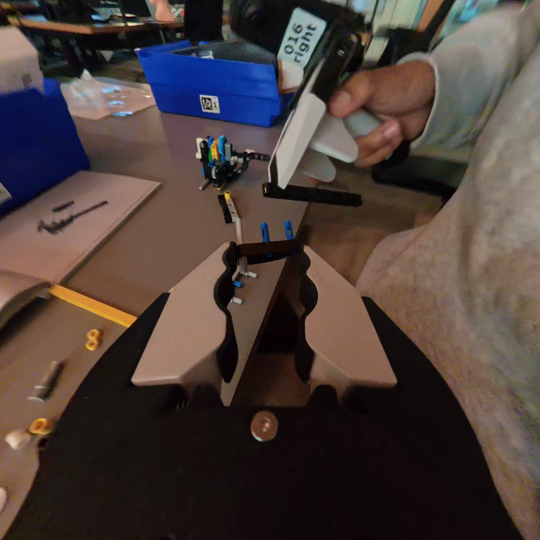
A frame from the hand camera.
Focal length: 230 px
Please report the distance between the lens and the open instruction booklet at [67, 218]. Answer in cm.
Roughly 26.4 cm from the viewpoint.

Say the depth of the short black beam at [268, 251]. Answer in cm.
Maybe 14.2 cm.

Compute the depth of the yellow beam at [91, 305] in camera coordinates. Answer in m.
Estimated at 0.190 m.

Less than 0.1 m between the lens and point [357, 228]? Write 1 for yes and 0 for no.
0

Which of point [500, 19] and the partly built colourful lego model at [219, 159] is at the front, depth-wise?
Point [500, 19], it seems.

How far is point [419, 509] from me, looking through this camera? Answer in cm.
It's about 4.0 cm away.

